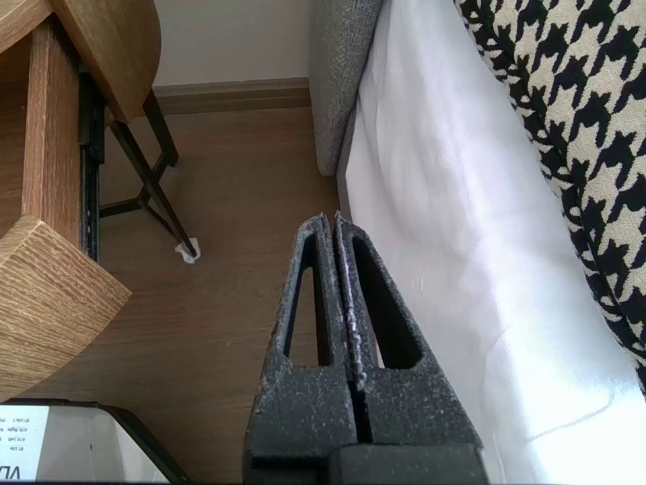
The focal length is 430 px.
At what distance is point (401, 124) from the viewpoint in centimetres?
37.2

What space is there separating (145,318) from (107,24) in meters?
0.58

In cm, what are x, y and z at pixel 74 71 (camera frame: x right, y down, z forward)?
(-20.9, -14.3, 33.9)

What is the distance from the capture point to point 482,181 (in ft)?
0.92

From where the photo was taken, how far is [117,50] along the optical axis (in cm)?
36.3

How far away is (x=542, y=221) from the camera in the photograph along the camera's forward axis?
26.4 cm

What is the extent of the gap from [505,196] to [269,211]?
2.232ft

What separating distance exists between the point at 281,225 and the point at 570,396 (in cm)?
71.4

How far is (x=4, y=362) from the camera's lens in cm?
23.4

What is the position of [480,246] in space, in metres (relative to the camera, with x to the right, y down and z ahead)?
(0.094, 0.003, 0.269)

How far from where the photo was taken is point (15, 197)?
33.8 cm

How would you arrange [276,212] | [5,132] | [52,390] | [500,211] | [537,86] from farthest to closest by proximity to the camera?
1. [276,212]
2. [52,390]
3. [5,132]
4. [500,211]
5. [537,86]

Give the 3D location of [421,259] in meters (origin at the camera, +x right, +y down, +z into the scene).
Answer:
(0.075, 0.014, 0.342)

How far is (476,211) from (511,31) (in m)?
0.10

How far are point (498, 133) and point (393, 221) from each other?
5.19 inches

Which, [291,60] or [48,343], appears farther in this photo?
[291,60]

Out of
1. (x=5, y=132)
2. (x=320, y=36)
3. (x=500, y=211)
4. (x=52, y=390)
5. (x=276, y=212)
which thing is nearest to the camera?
(x=500, y=211)

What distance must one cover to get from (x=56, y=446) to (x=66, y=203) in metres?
0.34

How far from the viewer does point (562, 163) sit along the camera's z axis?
22.5 centimetres

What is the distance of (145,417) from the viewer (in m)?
0.72

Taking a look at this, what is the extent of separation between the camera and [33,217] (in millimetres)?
216

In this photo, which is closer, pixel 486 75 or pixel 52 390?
pixel 486 75

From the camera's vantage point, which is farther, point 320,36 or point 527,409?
point 320,36
